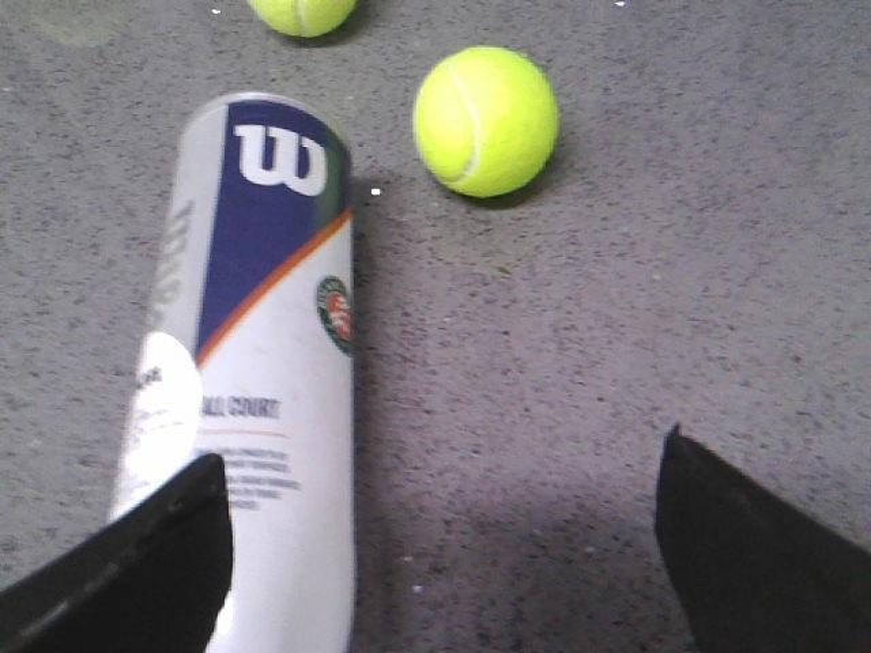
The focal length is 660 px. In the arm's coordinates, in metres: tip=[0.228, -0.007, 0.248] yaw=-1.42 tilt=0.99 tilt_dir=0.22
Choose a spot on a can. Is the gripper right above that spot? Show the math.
Can: pixel (242, 374)
Where the gripper would land: (491, 633)
Offset right in the picture: about -0.066 m
Offset up in the picture: about 0.063 m
Picture right, in the arm's axes = (cos(yaw), sin(yaw)) = (cos(-1.42), sin(-1.42)) = (0.150, -0.989)
Picture up, in the arm's axes = (-sin(yaw), cos(yaw)) = (0.989, 0.150)
Move = offset right * picture right + offset up * picture up = -0.066 * (0.150, -0.989) + 0.063 * (0.989, 0.150) = (0.052, 0.075) m
Goal = tip + move = (0.228, -0.007) + (0.052, 0.075) = (0.280, 0.068) m
Distance to move = sqrt(0.052^2 + 0.075^2) = 0.091 m
Lined up (within 0.02 m)? 0.091 >= 0.02, so no
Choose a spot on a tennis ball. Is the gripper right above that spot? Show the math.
Tennis ball: pixel (485, 121)
Where the gripper would land: (491, 633)
Offset right in the picture: about 0.015 m
Offset up in the picture: about 0.185 m
Picture right, in the arm's axes = (cos(yaw), sin(yaw)) = (cos(-1.42), sin(-1.42)) = (0.150, -0.989)
Picture up, in the arm's axes = (-sin(yaw), cos(yaw)) = (0.989, 0.150)
Move = offset right * picture right + offset up * picture up = 0.015 * (0.150, -0.989) + 0.185 * (0.989, 0.150) = (0.185, 0.013) m
Goal = tip + move = (0.228, -0.007) + (0.185, 0.013) = (0.413, 0.006) m
Distance to move = sqrt(0.185^2 + 0.013^2) = 0.185 m
Lined up (within 0.02 m)? 0.185 >= 0.02, so no
